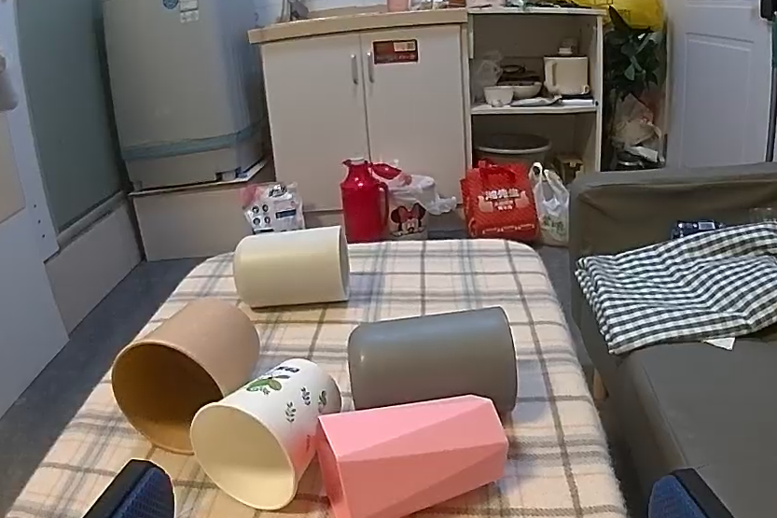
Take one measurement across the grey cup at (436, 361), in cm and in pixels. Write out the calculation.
Physical size ≈ 10.2 cm
Opposite edges: (349, 361), (515, 361)
Size in pixels = 515 − 349 = 166 px
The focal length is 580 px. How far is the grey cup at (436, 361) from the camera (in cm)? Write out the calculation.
Distance from the camera = focal length × physical size ÷ size in pixels = 580 × 10.2 ÷ 166 = 35.6 cm
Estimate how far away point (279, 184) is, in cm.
193.2
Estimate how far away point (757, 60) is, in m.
1.31
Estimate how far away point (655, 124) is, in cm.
207.7
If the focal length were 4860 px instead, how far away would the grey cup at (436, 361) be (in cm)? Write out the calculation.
Distance from the camera = focal length × physical size ÷ size in pixels = 4860 × 10.2 ÷ 166 = 298.6 cm
